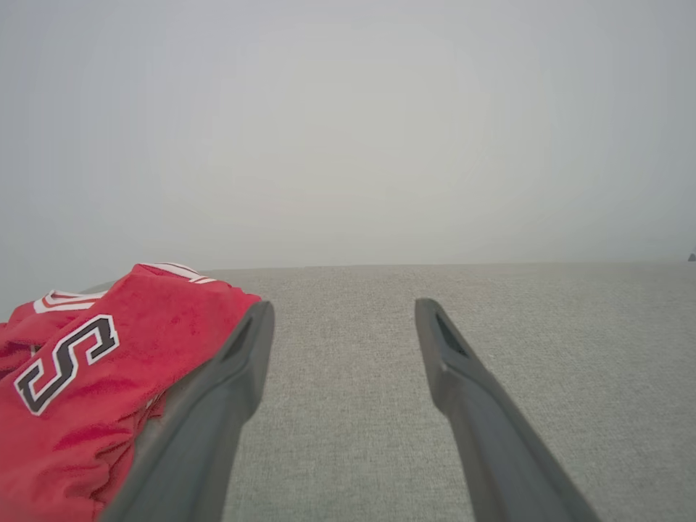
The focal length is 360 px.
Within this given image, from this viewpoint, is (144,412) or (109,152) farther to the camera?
(109,152)

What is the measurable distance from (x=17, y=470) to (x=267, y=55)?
513mm

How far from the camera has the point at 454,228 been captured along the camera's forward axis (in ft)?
2.07

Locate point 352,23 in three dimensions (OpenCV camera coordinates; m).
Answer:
(0.007, -0.321, 0.484)

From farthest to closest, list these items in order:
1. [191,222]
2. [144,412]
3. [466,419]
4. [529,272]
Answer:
[191,222] > [529,272] > [144,412] > [466,419]

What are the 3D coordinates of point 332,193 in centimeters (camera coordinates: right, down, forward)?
(-2.5, -11.0, 59.1)

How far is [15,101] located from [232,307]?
500mm

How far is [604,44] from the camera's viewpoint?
1.672 ft

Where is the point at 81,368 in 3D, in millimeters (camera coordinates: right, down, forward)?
(-163, 66, 210)

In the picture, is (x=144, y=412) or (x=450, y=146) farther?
(x=450, y=146)

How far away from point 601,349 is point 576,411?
0.270ft

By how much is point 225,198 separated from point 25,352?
39.3 centimetres

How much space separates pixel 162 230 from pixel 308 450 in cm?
51.3

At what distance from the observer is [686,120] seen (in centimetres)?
56.3

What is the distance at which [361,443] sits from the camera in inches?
8.77

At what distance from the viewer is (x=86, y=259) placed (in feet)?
2.05

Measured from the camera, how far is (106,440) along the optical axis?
0.647ft

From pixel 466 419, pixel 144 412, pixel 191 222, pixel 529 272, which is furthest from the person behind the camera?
pixel 191 222

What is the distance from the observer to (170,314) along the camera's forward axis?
0.828 feet

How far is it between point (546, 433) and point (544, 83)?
51.6 centimetres

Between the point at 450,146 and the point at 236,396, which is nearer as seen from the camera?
the point at 236,396

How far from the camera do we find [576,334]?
31.0 centimetres

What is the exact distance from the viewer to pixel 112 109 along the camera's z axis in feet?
1.69
